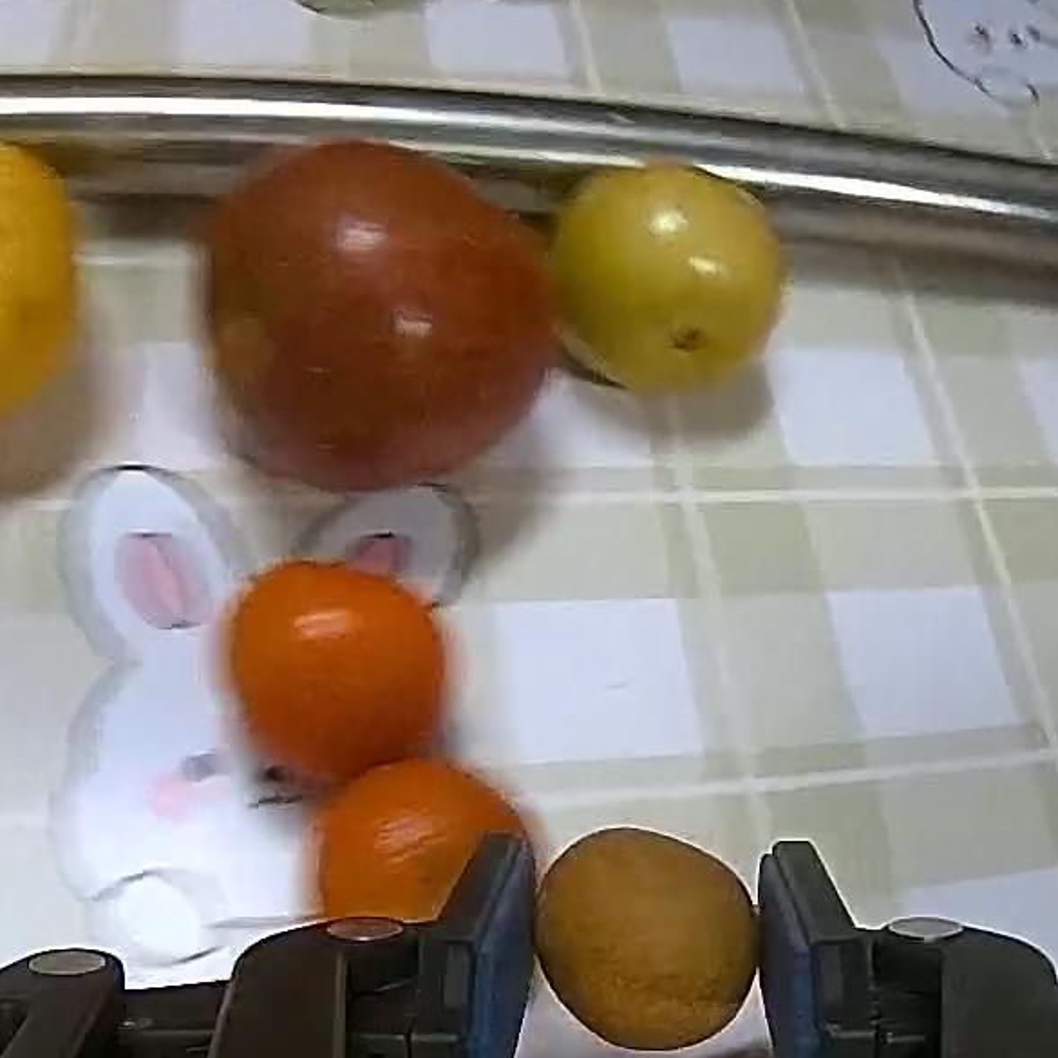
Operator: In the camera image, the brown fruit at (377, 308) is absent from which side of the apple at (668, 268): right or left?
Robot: Right
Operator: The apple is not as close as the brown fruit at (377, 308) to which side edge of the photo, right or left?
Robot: Left
